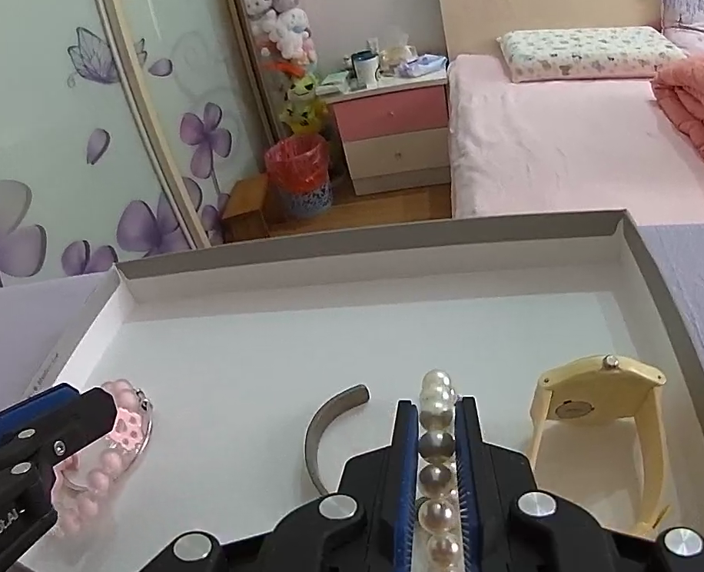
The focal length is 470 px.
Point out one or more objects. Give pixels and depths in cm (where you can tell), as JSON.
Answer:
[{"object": "pearl bracelet", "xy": [442, 511]}, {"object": "yellow wristwatch", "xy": [599, 404], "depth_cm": 14.3}]

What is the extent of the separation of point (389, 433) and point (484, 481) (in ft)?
0.348

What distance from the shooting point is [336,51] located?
6.099 feet

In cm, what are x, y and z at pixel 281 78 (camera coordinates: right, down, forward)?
(-31.9, -85.6, 184.0)

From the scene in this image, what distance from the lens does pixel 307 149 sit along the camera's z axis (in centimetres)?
188.0

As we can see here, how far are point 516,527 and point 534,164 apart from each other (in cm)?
100.3

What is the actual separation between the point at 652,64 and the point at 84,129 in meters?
1.723

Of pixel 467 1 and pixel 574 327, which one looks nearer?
pixel 574 327

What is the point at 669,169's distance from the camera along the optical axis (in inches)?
32.39

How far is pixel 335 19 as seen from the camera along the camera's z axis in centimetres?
177.8

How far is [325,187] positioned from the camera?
185.2 cm

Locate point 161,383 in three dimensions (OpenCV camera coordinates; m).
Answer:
(-0.106, 0.052, 0.242)

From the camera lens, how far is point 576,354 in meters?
0.186

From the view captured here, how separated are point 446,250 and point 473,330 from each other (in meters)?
0.048

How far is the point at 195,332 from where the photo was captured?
269 millimetres

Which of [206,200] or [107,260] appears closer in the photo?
[107,260]

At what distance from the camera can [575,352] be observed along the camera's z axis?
0.187 meters

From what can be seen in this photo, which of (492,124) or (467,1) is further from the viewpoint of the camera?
(467,1)
